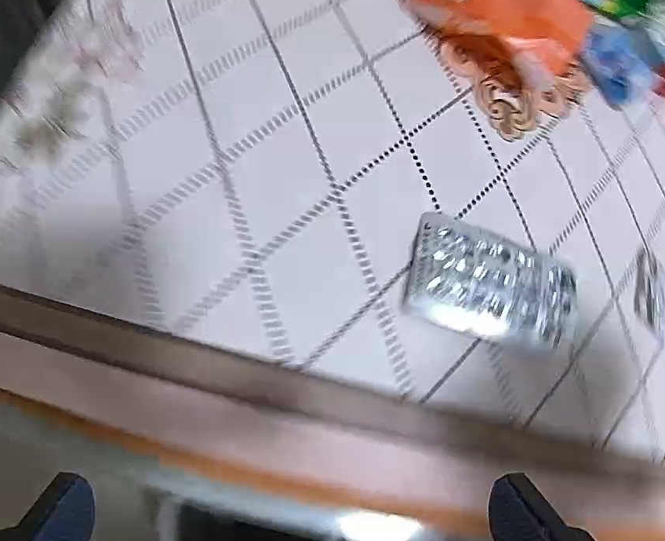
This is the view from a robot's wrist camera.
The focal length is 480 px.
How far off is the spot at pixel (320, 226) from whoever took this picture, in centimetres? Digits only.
26.2
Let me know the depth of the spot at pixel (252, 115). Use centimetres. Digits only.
27.7
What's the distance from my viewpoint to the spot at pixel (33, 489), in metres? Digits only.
0.748
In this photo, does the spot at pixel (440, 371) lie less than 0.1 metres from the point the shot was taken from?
no
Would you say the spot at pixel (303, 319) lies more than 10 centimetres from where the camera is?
yes
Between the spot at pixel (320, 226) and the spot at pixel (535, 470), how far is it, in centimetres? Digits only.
18.6
